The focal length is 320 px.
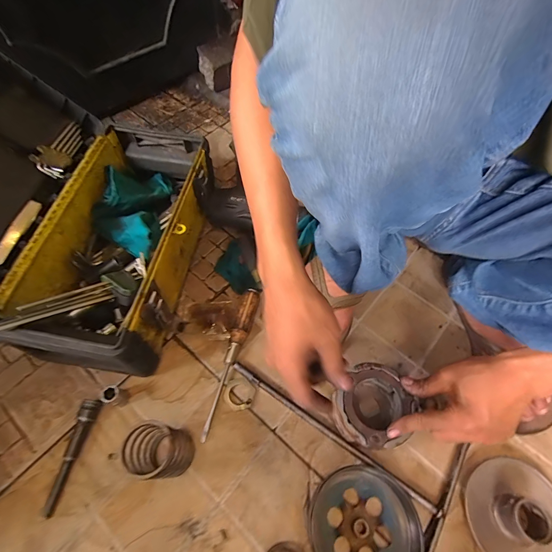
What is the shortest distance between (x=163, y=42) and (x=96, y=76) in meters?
0.166

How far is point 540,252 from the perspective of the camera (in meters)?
0.305

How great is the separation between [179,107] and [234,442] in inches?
28.17

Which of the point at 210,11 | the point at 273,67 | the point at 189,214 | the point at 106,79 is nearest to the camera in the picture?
the point at 273,67

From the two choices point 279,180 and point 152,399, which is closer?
point 279,180

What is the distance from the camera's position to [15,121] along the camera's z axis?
0.465 meters

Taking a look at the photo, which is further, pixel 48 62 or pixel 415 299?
pixel 48 62

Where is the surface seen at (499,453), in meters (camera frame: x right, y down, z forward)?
(0.281, 0.223, 0.403)

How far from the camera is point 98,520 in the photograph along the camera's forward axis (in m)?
0.367

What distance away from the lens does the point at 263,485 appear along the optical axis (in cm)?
38.5

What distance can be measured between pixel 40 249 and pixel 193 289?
0.684ft

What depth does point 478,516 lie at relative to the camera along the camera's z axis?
37.8 cm

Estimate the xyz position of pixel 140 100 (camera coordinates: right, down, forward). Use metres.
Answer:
(-0.318, -0.412, 0.754)

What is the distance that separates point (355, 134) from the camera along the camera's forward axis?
0.137 meters

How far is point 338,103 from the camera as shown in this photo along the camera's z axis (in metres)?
0.131

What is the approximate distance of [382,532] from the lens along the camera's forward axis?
0.363 metres

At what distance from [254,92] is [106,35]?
0.505 metres

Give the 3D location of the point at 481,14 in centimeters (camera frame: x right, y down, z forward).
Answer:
(6.6, -8.4, 10.3)

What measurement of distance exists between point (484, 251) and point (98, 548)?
550 millimetres

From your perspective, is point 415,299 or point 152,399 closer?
point 152,399

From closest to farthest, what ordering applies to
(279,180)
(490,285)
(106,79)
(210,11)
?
(279,180) < (490,285) < (106,79) < (210,11)

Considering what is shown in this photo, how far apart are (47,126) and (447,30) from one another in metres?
0.584

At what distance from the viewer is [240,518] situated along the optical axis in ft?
1.213
